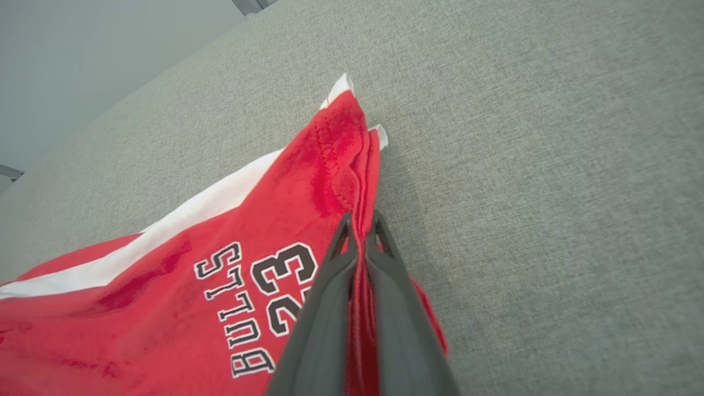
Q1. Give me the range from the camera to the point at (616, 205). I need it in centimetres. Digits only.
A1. 10.6

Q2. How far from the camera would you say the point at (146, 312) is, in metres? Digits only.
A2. 0.144

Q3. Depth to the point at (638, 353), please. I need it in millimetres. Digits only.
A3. 89

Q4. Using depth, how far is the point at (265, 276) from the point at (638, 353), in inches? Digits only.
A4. 5.7

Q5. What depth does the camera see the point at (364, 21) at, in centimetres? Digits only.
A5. 18.6

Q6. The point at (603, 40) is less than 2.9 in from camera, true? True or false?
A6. False

